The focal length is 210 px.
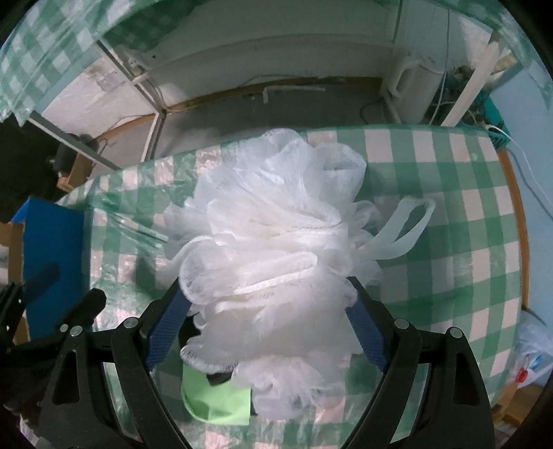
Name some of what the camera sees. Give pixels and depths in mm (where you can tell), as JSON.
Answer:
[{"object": "white mesh bath pouf", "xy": [269, 242]}, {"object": "green-checked tablecloth", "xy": [449, 214], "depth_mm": 167}]

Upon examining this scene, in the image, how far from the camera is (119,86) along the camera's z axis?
1.816ft

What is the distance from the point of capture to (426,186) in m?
0.177

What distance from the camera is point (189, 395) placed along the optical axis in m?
0.143

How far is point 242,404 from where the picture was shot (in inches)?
5.13

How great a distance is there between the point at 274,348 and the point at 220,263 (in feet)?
0.176

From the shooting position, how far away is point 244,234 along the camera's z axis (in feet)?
0.354

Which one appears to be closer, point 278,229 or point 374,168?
point 278,229

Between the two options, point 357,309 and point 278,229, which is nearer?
point 357,309

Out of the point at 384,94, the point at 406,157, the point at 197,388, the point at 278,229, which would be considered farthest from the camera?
the point at 384,94

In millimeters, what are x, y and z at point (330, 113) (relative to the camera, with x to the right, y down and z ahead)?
(209, -370, 625)

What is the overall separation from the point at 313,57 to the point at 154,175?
2.076ft

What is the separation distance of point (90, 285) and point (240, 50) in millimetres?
710

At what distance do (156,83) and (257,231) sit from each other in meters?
0.834

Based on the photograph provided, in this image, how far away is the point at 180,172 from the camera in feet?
0.718

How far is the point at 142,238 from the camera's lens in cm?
21.9

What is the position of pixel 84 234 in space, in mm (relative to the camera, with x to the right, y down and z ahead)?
(-281, 17, 237)

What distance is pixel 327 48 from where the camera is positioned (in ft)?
1.568
